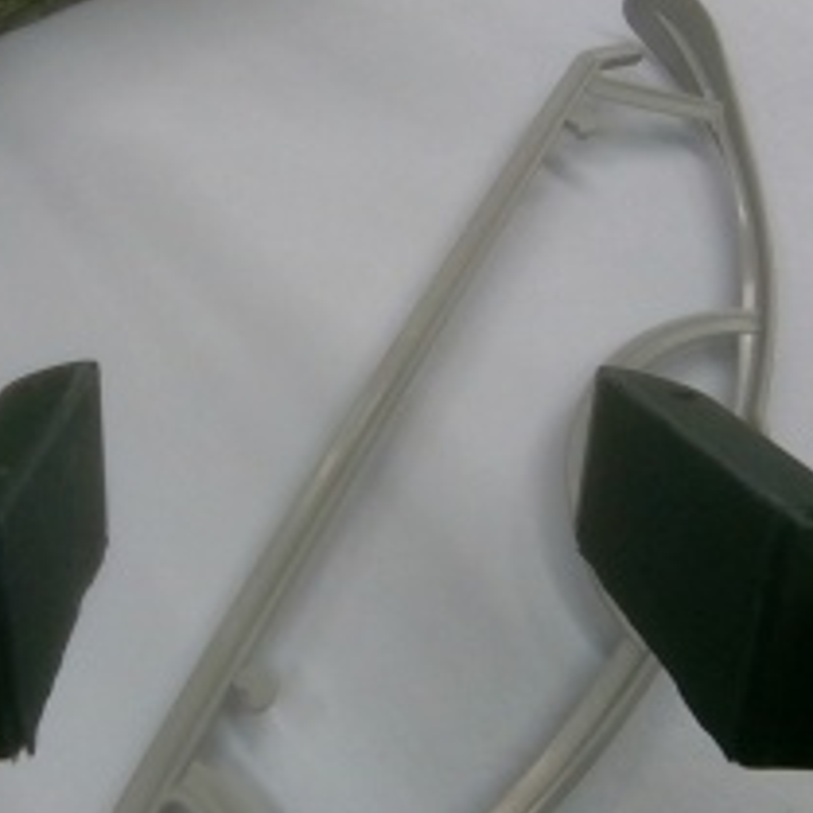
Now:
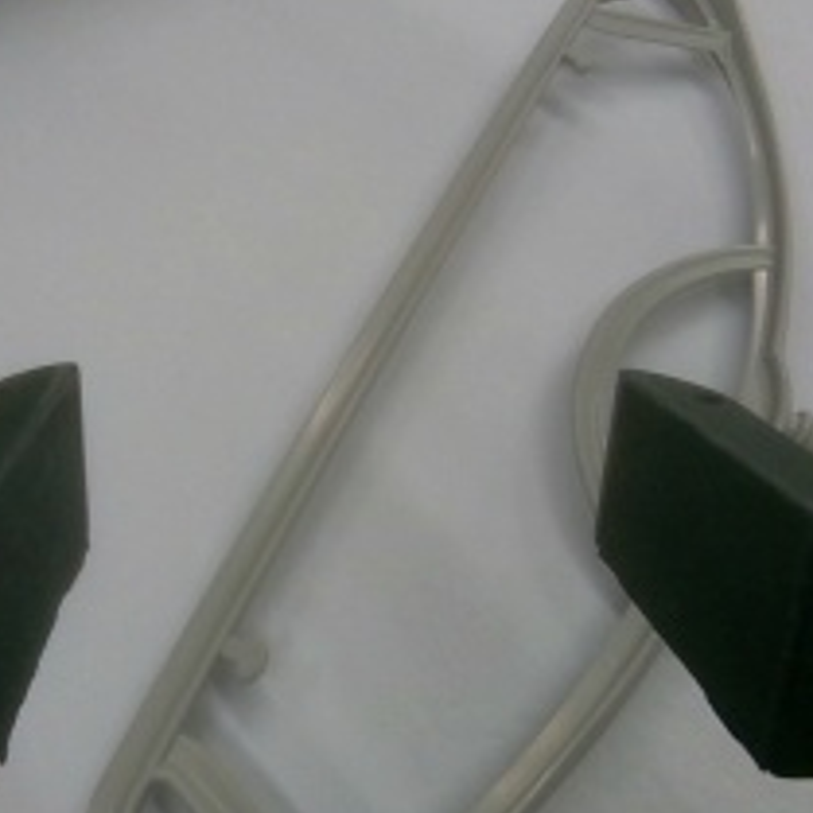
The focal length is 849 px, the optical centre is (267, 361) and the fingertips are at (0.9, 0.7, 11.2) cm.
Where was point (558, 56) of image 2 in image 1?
[561, 119]
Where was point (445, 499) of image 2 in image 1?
[446, 544]
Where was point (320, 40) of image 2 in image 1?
[337, 95]
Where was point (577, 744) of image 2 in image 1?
[565, 779]
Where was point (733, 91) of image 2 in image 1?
[725, 160]
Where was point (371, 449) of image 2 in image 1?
[377, 494]
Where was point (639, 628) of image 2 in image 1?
[625, 666]
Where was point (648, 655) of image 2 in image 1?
[633, 695]
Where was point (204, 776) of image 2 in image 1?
[216, 799]
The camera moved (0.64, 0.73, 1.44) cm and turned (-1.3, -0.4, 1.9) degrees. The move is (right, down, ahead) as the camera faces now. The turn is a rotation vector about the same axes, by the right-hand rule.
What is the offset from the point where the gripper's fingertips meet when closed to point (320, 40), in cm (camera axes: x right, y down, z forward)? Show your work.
Match in image 1: (337, 95)
Lens distortion: small
Corrected for the turn = (337, 95) rotated by (1.3, 0.4, -1.9) degrees = (334, 71)
Shift in y = 71 - 40 = 31 px
Pixels from centre = 71 - 361 = -290 px
Depth = (focal length * move down - pixels from centre * move ahead) / shift = (849 * 0.73 - (-290) * 1.44) / 31 = (619.77 - (-417.6)) / 31 = 1037.37 / 31 = 33.5 cm
Right of the camera = (x - centre x) * depth / focal length = (320 - 267) * 33.5 / 849 = 2.1 cm
Down from the camera = (y - centre y) * depth / focal length = (40 - 361) * 33.5 / 849 = -12.7 cm
Offset = (right, down, depth) - fingertips = (2.1, -12.7, 33.5) - (0.9, 0.7, 11.2) = (1.2, -13.4, 22.3) cm
Between the fingers? no
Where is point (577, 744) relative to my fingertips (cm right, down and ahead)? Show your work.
Match in image 1: (565, 779)
Lens distortion: small
Corrected for the turn = (565, 779) rotated by (1.3, 0.4, -1.9) degrees = (582, 746)
Shift in x = 582 - 577 = 5 px, too small to triangulate
Depth ≈ 18.1 cm
Right of the camera ≈ 6.7 cm
Down from the camera ≈ 8.3 cm
Offset = (right, down, depth) - fingertips = (6.7, 8.3, 18.1) - (0.9, 0.7, 11.2) = (5.8, 7.6, 6.9) cm
Between the fingers? no
